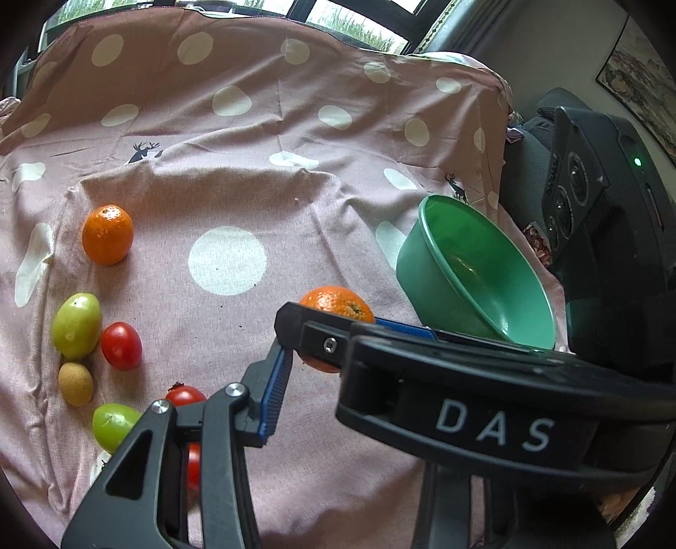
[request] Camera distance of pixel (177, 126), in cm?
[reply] 26.9 cm
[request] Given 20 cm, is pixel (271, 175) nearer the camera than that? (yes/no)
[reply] no
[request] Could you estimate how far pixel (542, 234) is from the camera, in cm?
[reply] 54.2 cm
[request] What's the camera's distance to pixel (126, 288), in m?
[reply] 0.146 m
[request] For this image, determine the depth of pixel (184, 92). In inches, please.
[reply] 11.5 in
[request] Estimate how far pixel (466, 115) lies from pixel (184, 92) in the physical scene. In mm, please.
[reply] 615 mm
